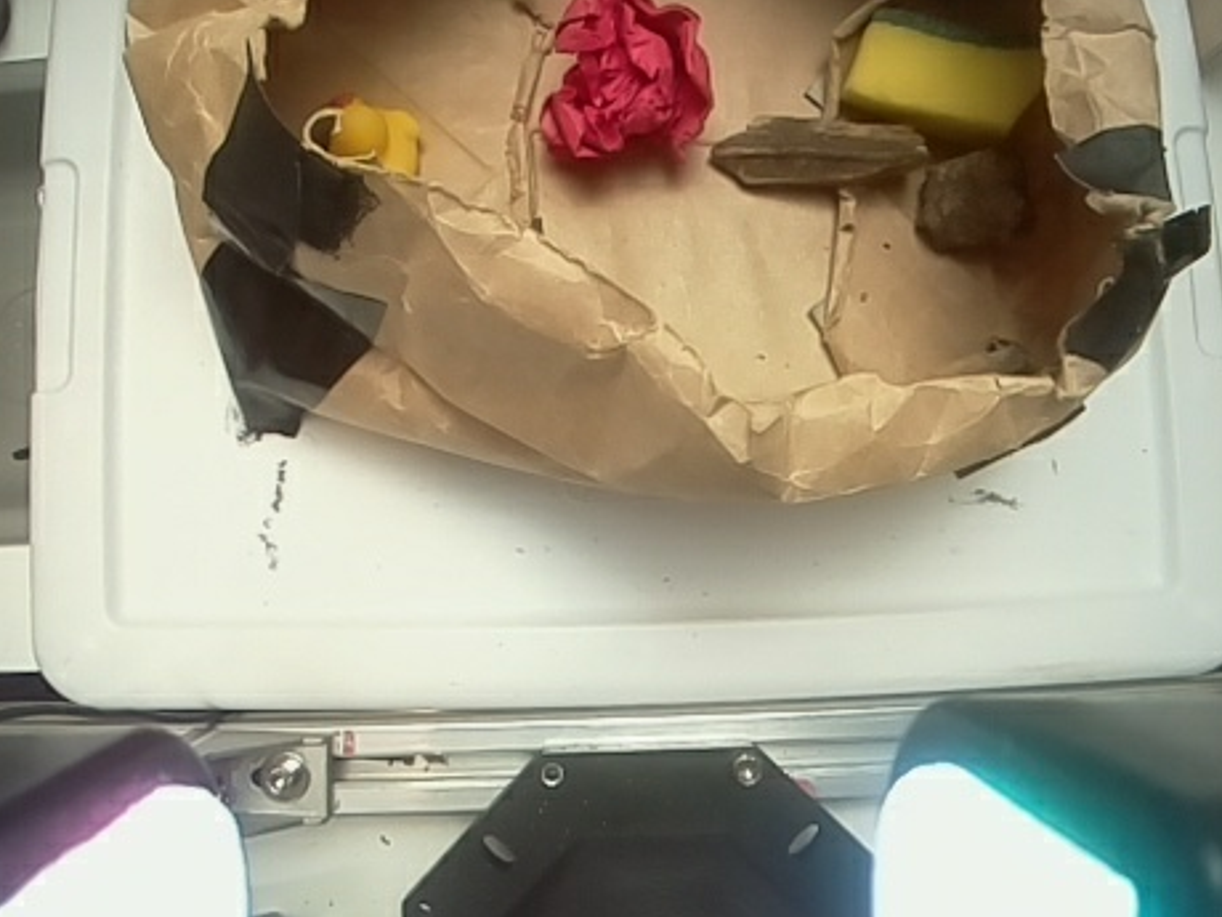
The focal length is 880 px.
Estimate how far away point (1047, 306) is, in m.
0.259
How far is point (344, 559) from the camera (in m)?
0.290
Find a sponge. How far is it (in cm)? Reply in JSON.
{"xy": [941, 81], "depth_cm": 26.6}
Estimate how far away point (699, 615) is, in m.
0.285
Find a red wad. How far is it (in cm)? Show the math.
Position in the image: (622, 67)
Opposite edges: (569, 67), (710, 67)
Size in the image = 710 - 569 = 141 px
Actual size ≈ 4.4 cm
Distance = focal length * actual size / size in the image = 880 * 4.4 / 141 = 27.5 cm
